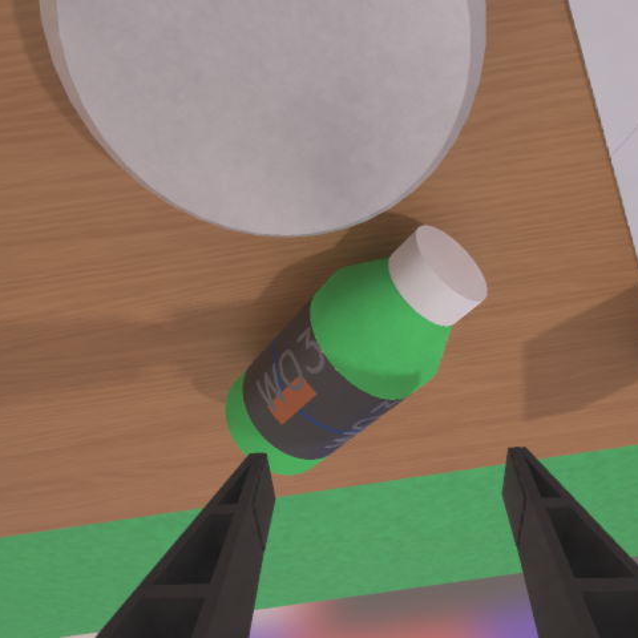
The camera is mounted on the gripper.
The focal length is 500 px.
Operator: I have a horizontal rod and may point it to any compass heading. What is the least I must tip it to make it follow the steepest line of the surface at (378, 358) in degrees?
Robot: 37 degrees
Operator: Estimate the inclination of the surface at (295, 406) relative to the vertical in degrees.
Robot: 51 degrees
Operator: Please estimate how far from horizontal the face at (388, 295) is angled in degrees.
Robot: 64 degrees
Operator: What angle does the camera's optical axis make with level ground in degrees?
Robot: 42 degrees
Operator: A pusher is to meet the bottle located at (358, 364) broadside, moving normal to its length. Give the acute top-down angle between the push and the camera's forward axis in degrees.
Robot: 57 degrees
